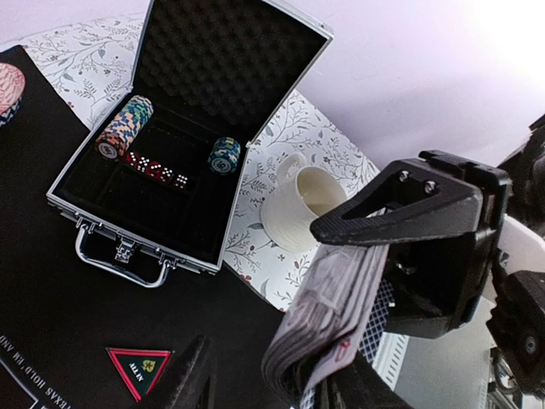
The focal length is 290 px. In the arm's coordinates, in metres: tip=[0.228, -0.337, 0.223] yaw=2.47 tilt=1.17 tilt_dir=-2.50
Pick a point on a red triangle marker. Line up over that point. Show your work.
Red triangle marker: pixel (138, 371)
Where the gripper would land: (270, 348)
Gap right in the picture ≈ -0.022 m
Gap up in the picture ≈ -0.008 m
Picture right, in the arm's axes = (cos(yaw), sin(yaw)) = (cos(2.47), sin(2.47)) = (-0.783, 0.622)
Picture up, in the arm's axes = (-sin(yaw), cos(yaw)) = (-0.622, -0.783)
Move = gap right × picture right + gap up × picture up = -0.022 × (-0.783, 0.622) + (-0.008) × (-0.622, -0.783) = (0.022, -0.007) m
Goal = tip + move = (0.228, -0.337) + (0.022, -0.007) = (0.250, -0.344) m
Distance to move = √(0.022² + (-0.007)²) = 0.023 m
Lined up before the move (within 0.02 m)? 0.023 ≥ 0.02, so no
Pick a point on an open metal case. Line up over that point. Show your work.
Open metal case: pixel (111, 256)
Where the gripper would land: (270, 348)
Gap right in the picture ≈ -0.070 m
Gap up in the picture ≈ 0.103 m
Picture right, in the arm's axes = (cos(yaw), sin(yaw)) = (cos(2.47), sin(2.47)) = (-0.783, 0.622)
Picture up, in the arm's axes = (-sin(yaw), cos(yaw)) = (-0.622, -0.783)
Move = gap right × picture right + gap up × picture up = -0.070 × (-0.783, 0.622) + 0.103 × (-0.622, -0.783) = (-0.009, -0.124) m
Goal = tip + move = (0.228, -0.337) + (-0.009, -0.124) = (0.219, -0.461) m
Distance to move = √((-0.009)² + (-0.124)²) = 0.124 m
Lined up before the move (within 0.02 m)? 0.124 ≥ 0.02, so no
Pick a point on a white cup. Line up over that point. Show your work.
White cup: pixel (298, 200)
Where the gripper would land: (270, 348)
Gap right in the picture ≈ 0.116 m
Gap up in the picture ≈ 0.195 m
Picture right, in the arm's axes = (cos(yaw), sin(yaw)) = (cos(2.47), sin(2.47)) = (-0.783, 0.622)
Picture up, in the arm's axes = (-sin(yaw), cos(yaw)) = (-0.622, -0.783)
Move = gap right × picture right + gap up × picture up = 0.116 × (-0.783, 0.622) + 0.195 × (-0.622, -0.783) = (-0.212, -0.081) m
Goal = tip + move = (0.228, -0.337) + (-0.212, -0.081) = (0.016, -0.418) m
Distance to move = √((-0.212)² + (-0.081)²) = 0.227 m
Lined up before the move (within 0.02 m)? 0.227 ≥ 0.02, so no
